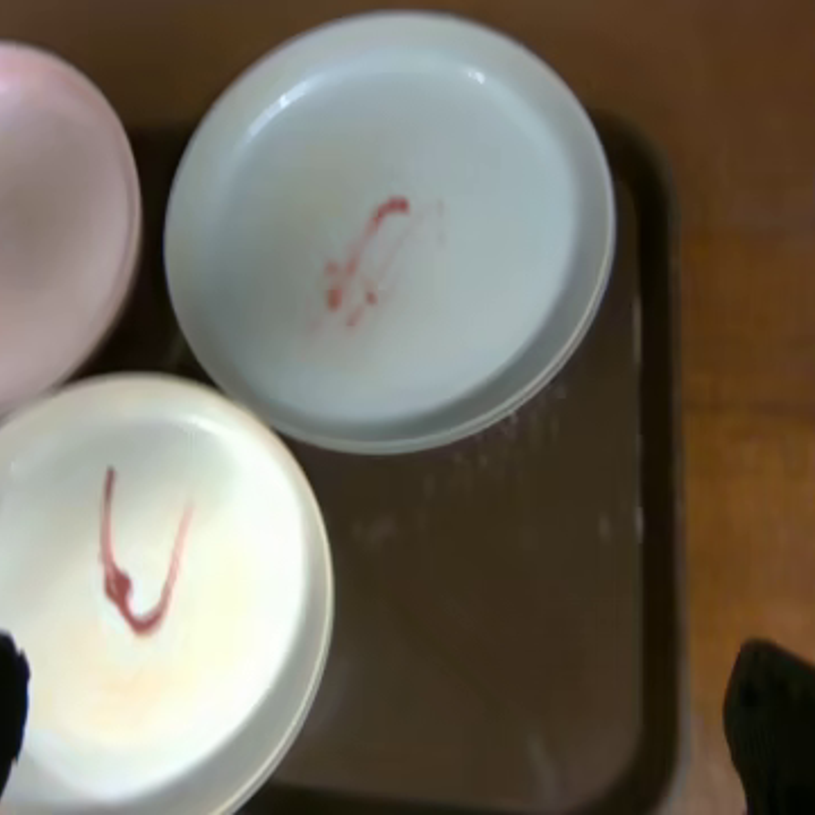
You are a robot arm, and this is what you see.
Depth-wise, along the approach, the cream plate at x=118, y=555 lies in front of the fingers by 18.6 centimetres.
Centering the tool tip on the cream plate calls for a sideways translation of 10.9 centimetres left.
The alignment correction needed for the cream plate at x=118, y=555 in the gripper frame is 10.9 centimetres left and 11.8 centimetres down.
